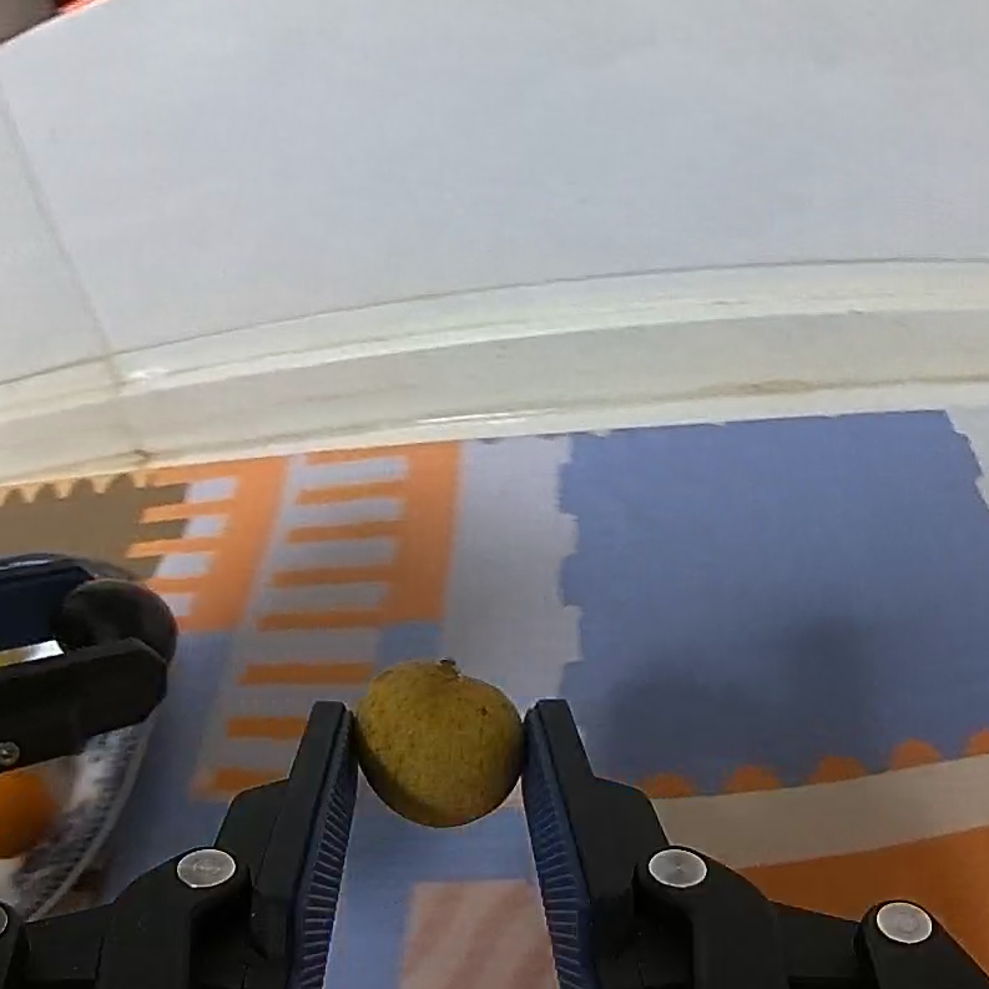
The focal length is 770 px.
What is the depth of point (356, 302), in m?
0.361
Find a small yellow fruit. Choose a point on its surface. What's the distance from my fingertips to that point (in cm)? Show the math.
Where the fingertips would meet: at (445, 727), depth ≈ 12.9 cm
Small yellow fruit: at (437, 736), depth ≈ 11.0 cm
Ahead = object depth − fingertip depth = 11.0 − 12.9 = -1.9 cm
Right of the fingertips ≈ -0.1 cm
Down from the fingertips ≈ -0.4 cm
Straight-line distance = √(ahead² + right² + down²) = √((-1.9)² + (-0.1)² + (-0.4)²) = 1.9 cm
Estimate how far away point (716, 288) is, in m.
0.333
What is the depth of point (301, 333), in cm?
37.4
